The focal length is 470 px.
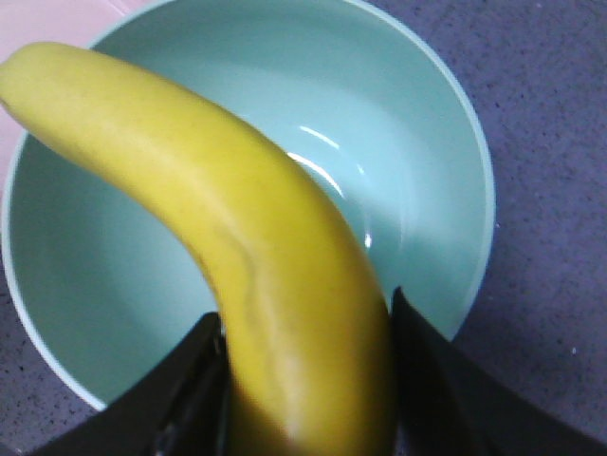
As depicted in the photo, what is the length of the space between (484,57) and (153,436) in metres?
0.31

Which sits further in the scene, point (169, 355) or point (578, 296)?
point (578, 296)

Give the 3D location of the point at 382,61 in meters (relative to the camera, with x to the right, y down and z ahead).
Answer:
(0.039, -0.074, 0.223)

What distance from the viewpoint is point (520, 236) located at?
0.28 meters

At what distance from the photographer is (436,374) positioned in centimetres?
8.3

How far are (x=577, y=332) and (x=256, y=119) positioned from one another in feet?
0.73

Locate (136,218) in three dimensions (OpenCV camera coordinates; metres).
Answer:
(-0.087, 0.001, 0.250)

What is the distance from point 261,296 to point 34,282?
136mm

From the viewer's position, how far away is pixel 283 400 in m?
0.09

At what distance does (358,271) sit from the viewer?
104mm

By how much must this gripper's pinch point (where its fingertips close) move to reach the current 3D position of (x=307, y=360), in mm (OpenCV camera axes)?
(-2, -5, -28)

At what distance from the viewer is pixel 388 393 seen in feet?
0.25

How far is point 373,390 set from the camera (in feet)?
0.25

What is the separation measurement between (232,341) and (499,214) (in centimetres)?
23.4

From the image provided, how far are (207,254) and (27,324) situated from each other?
0.11 meters

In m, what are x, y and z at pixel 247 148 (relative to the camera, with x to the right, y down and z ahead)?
(-0.013, -0.016, 0.111)

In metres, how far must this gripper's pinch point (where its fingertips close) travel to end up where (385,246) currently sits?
0.14

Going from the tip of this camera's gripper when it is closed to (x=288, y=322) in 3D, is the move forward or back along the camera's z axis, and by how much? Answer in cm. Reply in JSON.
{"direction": "back", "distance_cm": 2.5}

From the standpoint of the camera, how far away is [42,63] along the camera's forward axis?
13.9cm

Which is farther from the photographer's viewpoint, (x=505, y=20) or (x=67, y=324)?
(x=505, y=20)

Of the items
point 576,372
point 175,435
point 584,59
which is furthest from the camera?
point 584,59

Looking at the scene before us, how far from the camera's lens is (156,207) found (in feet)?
0.38

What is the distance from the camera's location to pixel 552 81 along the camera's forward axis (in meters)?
0.31

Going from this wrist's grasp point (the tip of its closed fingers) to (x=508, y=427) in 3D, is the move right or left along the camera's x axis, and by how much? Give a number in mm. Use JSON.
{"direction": "right", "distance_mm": 26}

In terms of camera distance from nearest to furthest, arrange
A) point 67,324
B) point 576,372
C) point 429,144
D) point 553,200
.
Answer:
1. point 67,324
2. point 429,144
3. point 576,372
4. point 553,200

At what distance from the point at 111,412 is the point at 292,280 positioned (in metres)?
0.04

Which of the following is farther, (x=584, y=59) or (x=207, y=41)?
(x=584, y=59)
